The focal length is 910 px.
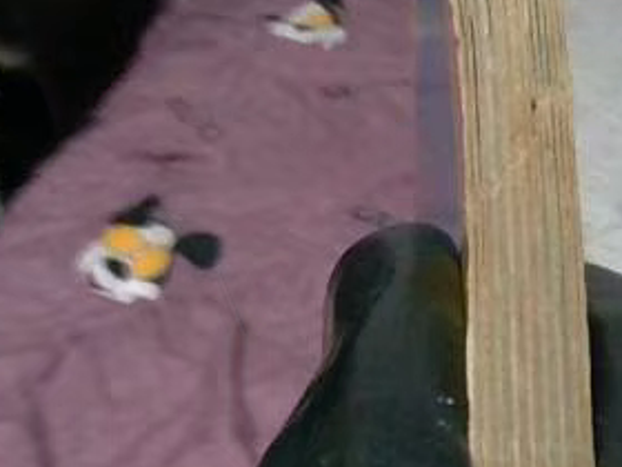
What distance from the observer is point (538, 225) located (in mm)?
71

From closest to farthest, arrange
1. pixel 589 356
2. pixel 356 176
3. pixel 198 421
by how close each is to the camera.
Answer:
pixel 589 356 → pixel 198 421 → pixel 356 176

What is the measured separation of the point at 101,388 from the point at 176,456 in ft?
0.340

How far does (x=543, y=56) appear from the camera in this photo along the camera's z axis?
0.080 metres

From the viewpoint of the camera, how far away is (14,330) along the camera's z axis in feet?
2.334

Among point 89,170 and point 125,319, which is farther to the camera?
point 89,170

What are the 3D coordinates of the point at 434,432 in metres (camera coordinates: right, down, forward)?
(0.008, 0.014, 0.061)

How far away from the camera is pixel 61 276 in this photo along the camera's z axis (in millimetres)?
764

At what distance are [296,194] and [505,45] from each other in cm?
73.6

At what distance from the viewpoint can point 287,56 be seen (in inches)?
40.36

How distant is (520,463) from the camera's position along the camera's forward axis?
0.202 ft

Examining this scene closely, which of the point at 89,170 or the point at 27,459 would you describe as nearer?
the point at 27,459

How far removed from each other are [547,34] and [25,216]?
825 mm

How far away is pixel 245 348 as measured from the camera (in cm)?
64.6

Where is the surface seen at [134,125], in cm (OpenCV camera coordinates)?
(-17.7, -11.0, 95.3)

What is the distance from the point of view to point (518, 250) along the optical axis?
70mm

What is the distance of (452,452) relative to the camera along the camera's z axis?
6.0cm

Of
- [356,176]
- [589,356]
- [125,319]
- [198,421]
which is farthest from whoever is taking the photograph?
[356,176]

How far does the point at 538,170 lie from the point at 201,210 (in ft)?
2.470

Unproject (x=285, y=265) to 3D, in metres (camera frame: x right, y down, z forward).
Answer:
(-0.019, 0.026, 0.728)

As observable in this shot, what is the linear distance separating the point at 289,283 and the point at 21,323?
20.4 cm

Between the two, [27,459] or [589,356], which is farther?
[27,459]
